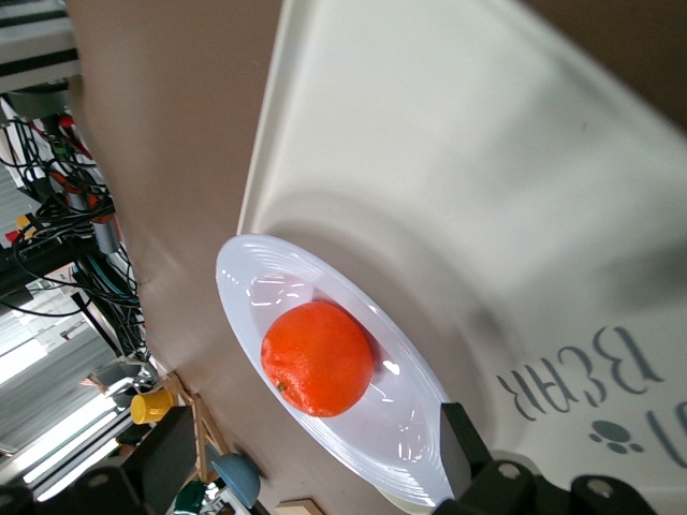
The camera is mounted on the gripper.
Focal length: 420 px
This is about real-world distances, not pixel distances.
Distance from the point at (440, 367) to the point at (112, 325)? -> 102.3cm
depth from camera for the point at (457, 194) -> 17.4cm
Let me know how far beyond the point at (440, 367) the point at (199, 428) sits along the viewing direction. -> 73.3cm
